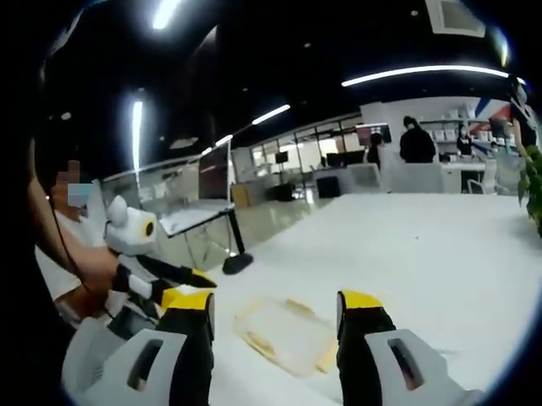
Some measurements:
Query: What distance is the spot at pixel (287,203) from the camera at?
Result: About 4.69 m
Query: How far away does the spot at pixel (394,227) sit from the point where this was shot?
Result: About 0.52 m
Query: Along the viewing direction, how far away is the spot at pixel (274,228)?
Result: About 3.02 m
Query: the spot at pixel (378,190) vs the spot at pixel (373,254), which is further away
Result: The spot at pixel (378,190)
